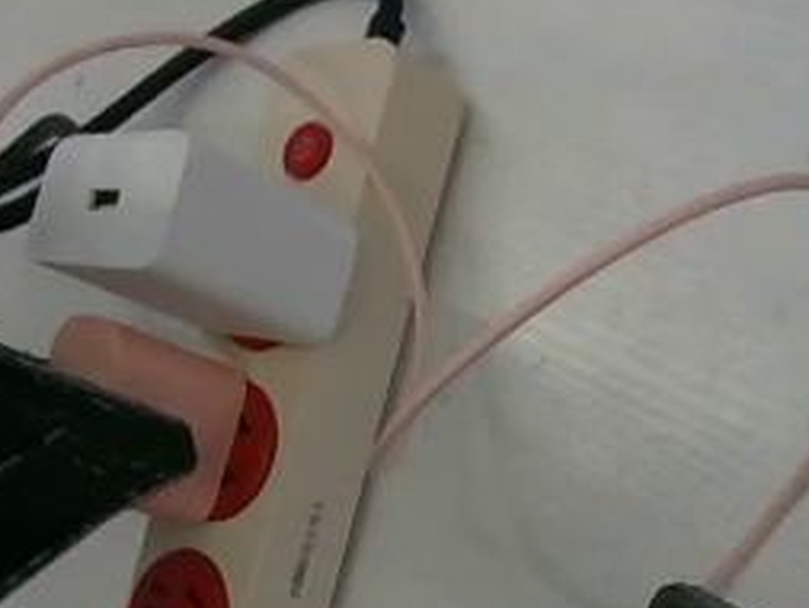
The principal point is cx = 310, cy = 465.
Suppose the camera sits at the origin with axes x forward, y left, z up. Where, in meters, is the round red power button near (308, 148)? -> (0.327, 0.000, 0.082)
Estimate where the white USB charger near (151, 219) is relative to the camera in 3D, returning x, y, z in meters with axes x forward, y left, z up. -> (0.271, 0.034, 0.053)
